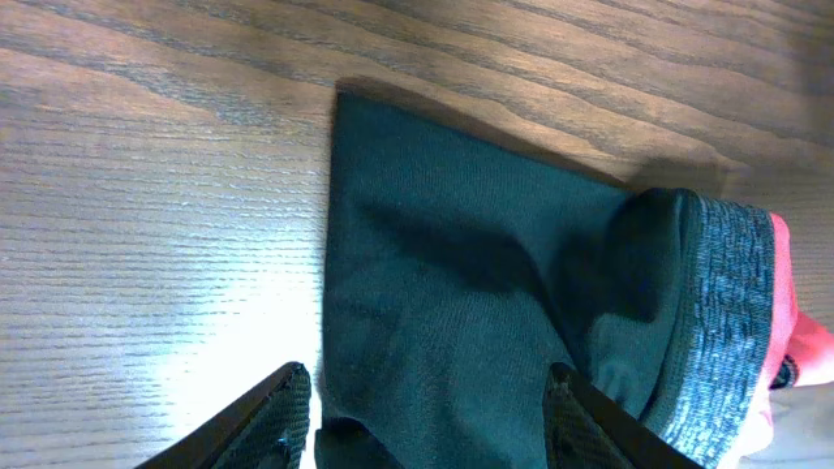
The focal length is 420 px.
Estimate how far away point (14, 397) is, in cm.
16.6
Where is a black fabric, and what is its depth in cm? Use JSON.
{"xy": [508, 267], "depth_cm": 19.8}
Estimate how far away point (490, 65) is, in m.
0.189
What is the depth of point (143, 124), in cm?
15.6
